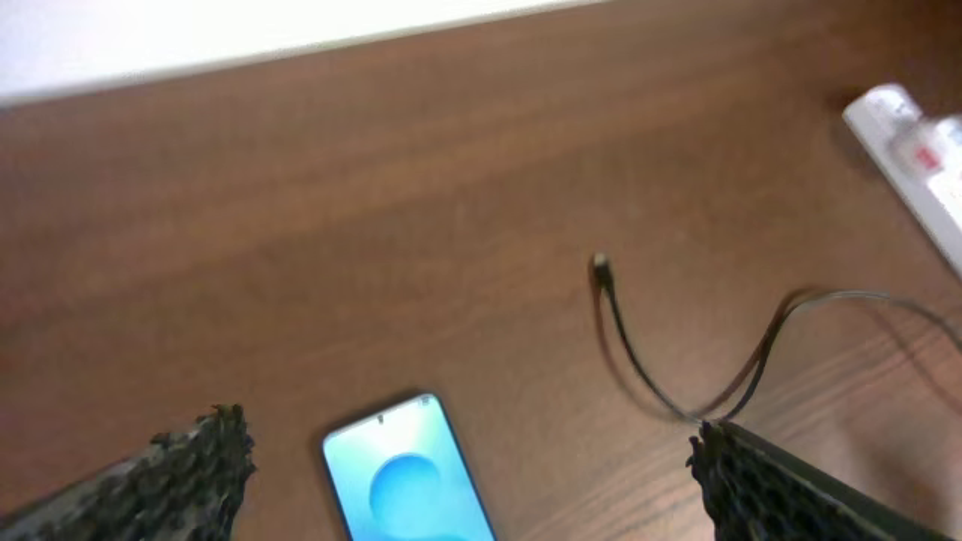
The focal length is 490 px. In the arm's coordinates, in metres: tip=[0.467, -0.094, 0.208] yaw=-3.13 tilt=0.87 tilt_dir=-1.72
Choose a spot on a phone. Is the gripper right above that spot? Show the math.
Phone: pixel (406, 490)
Where the gripper would land: (409, 463)
Gap right in the image ~ -0.001 m
Gap up in the image ~ -0.014 m
Image right, in the arm's axes = (cos(yaw), sin(yaw)) = (cos(-3.13), sin(-3.13)) = (-1.000, -0.012)
Image up, in the arm's axes = (-sin(yaw), cos(yaw)) = (0.012, -1.000)
Move = gap right * image right + gap up * image up = -0.001 * (-1.000, -0.012) + (-0.014) * (0.012, -1.000) = (0.001, 0.014) m
Target = tip + move = (0.467, -0.094) + (0.001, 0.014) = (0.468, -0.080) m
Distance to move = sqrt(0.001**2 + 0.014**2) = 0.014 m
Lined up (within 0.02 m)? 0.014 < 0.02, so yes
